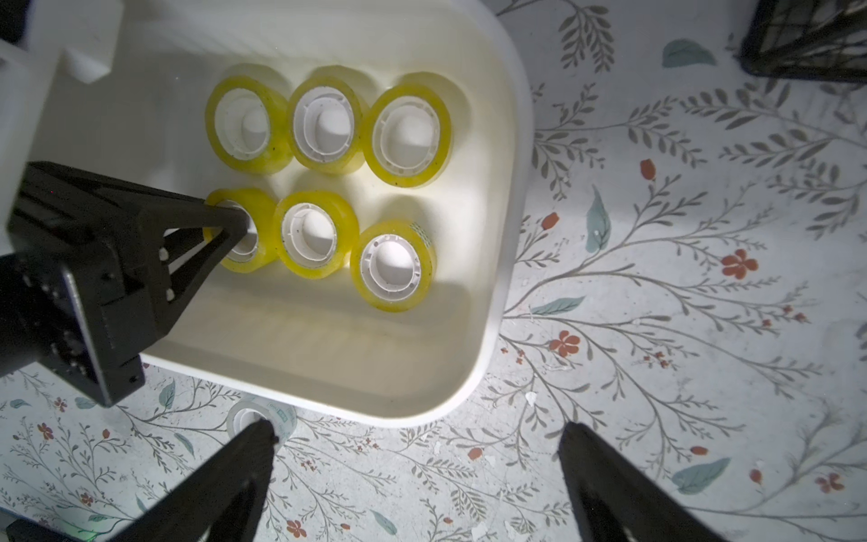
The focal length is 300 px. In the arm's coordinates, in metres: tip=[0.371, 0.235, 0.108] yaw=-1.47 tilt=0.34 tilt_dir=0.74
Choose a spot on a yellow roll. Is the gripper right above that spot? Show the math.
Yellow roll: at (393, 262)
Spot straight below the gripper: (456, 322)
Gap right in the image: about -0.040 m
Gap up in the image: about 0.034 m
Image right, in the arm's axes = (cos(yaw), sin(yaw)) = (cos(-1.47), sin(-1.47)) = (0.101, -0.995)
Image up, in the arm's axes = (-sin(yaw), cos(yaw)) = (0.995, 0.101)
Move = gap right * image right + gap up * image up = -0.040 * (0.101, -0.995) + 0.034 * (0.995, 0.101) = (0.030, 0.043) m
Target = tip + move = (0.371, 0.235) + (0.030, 0.043) = (0.401, 0.278) m
Length of the move = sqrt(0.030^2 + 0.043^2) = 0.052 m
Lined up (within 0.02 m)? 0.052 >= 0.02, so no
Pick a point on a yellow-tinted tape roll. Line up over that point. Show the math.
Yellow-tinted tape roll: at (245, 104)
Spot straight below the gripper: (456, 322)
Gap right in the image: about -0.128 m
Gap up in the image: about 0.122 m
Image right, in the arm's axes = (cos(yaw), sin(yaw)) = (cos(-1.47), sin(-1.47)) = (0.101, -0.995)
Image up, in the arm's axes = (-sin(yaw), cos(yaw)) = (0.995, 0.101)
Move = gap right * image right + gap up * image up = -0.128 * (0.101, -0.995) + 0.122 * (0.995, 0.101) = (0.108, 0.140) m
Target = tip + move = (0.371, 0.235) + (0.108, 0.140) = (0.479, 0.375) m
Length of the move = sqrt(0.108^2 + 0.140^2) = 0.177 m
Lined up before the move (within 0.02 m)? 0.177 >= 0.02, so no
